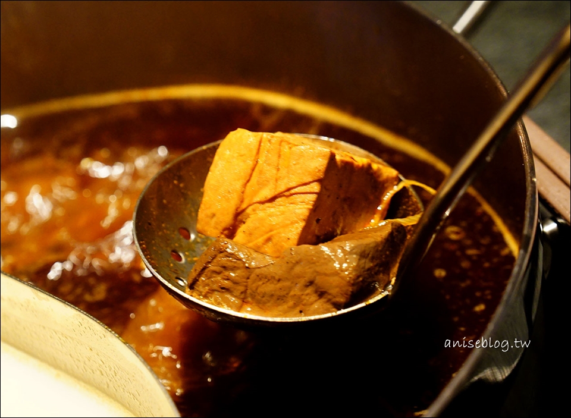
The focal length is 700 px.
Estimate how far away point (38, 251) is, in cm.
25.3
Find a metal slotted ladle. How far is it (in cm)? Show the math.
Pixel: (181, 233)
Opposite edges: (136, 236), (419, 203)
Size in pixels = √((419 − 136)² + (236 − 203)²) = 285 px
True size ≈ 8.5 cm
Depth = focal length × true size / size in pixels = 700 × 8.5 / 285 = 20.9 cm
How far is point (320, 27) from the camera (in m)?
0.279
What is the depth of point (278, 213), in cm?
18.9
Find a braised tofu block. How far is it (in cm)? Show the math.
Pixel: (289, 191)
Opposite edges: (204, 193), (397, 182)
Size in pixels = √((397 − 204)² + (193 − 182)²) = 193 px
True size ≈ 5.3 cm
Depth = focal length × true size / size in pixels = 700 × 5.3 / 193 = 19.2 cm
